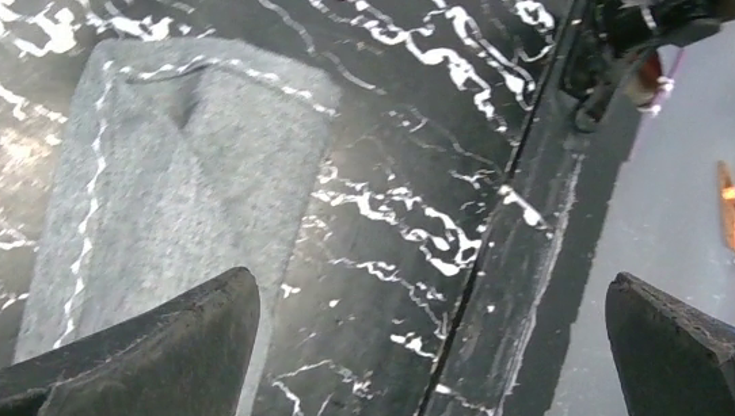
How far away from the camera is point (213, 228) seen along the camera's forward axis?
33.9 cm

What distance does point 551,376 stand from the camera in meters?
0.49

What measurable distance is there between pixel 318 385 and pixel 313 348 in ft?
0.08

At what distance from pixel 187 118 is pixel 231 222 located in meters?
0.06

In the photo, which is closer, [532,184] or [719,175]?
[532,184]

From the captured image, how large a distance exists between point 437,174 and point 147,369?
375mm

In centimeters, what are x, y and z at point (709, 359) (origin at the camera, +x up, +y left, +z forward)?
(-2.4, -5.4, 8.6)

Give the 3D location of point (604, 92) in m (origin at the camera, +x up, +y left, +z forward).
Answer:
(0.112, -0.230, 0.547)

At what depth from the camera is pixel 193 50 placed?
0.36 metres

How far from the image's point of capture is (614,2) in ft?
1.73

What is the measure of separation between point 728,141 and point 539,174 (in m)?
0.34

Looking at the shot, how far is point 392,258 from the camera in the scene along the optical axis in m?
0.43

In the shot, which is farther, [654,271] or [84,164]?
[654,271]

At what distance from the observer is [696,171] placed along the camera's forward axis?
631 mm

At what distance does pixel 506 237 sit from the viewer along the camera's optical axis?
1.602 feet

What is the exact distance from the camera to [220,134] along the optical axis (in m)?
0.35

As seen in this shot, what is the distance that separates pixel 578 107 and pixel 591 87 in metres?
0.02

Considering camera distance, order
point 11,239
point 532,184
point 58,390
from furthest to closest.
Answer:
point 532,184 > point 11,239 > point 58,390

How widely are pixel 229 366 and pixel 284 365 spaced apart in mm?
263

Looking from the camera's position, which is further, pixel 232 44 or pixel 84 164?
pixel 232 44

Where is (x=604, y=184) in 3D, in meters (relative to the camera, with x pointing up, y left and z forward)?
(0.023, -0.232, 0.551)

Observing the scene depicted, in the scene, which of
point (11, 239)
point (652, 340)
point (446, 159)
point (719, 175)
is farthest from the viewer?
point (719, 175)

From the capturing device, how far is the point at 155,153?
344 millimetres
